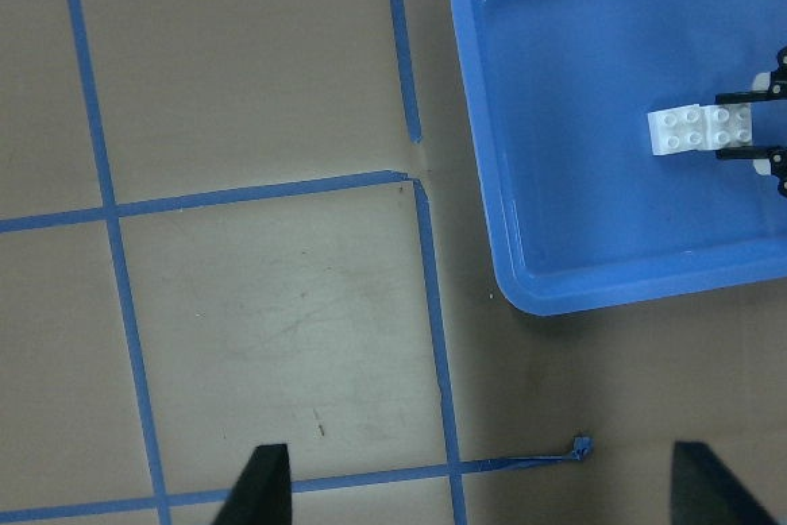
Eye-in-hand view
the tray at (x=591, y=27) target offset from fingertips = 0.10 m to the right / 0.17 m up / 0.32 m forward
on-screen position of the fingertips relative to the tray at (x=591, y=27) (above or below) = below
